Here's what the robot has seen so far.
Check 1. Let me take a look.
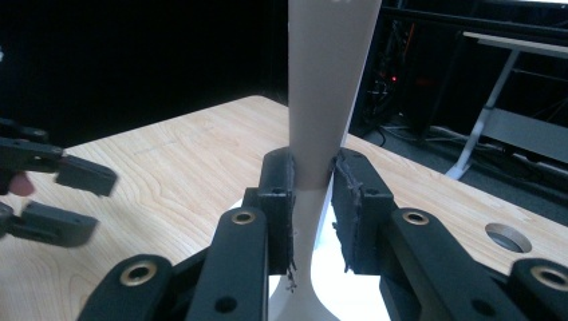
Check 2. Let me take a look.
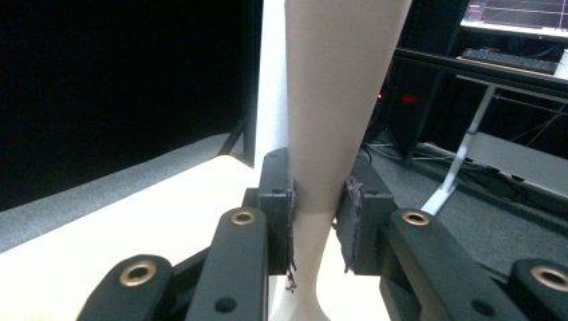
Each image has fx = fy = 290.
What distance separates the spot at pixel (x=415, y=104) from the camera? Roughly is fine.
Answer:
Around 66 in
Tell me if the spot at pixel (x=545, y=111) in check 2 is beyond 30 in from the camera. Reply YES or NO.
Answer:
YES
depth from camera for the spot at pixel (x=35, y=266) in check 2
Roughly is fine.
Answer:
Around 16 in
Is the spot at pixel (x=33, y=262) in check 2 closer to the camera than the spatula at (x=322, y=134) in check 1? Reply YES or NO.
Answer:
NO
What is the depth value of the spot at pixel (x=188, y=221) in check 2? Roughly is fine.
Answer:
Around 19 in
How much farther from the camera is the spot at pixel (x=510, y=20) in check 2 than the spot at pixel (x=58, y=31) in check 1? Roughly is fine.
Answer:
14 in
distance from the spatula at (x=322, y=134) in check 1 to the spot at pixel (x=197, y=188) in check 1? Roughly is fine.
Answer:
Around 13 in
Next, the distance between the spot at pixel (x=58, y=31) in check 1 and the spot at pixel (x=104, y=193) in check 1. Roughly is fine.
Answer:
Around 32 in
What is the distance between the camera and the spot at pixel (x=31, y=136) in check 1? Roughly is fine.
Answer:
Around 9 in
